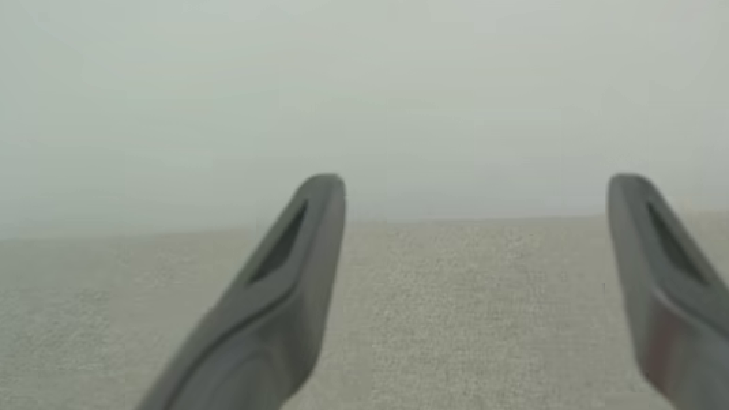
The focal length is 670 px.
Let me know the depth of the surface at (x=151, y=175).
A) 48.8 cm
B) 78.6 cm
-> B) 78.6 cm
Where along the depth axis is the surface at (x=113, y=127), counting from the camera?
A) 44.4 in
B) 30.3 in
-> B) 30.3 in
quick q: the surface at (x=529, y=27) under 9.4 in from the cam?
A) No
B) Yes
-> A) No
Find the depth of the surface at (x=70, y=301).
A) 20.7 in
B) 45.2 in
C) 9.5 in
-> A) 20.7 in
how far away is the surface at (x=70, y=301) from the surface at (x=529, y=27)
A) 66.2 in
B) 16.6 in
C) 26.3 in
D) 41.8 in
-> B) 16.6 in
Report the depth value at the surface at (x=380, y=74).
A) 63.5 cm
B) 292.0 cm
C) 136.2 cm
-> A) 63.5 cm
